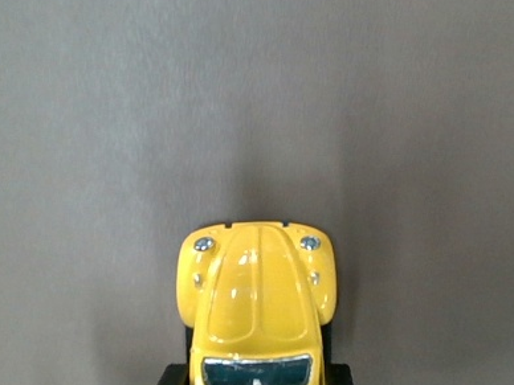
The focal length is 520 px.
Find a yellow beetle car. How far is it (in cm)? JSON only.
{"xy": [256, 290], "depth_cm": 13.9}
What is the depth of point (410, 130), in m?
0.165
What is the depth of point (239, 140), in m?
0.163
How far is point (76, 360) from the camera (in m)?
0.168
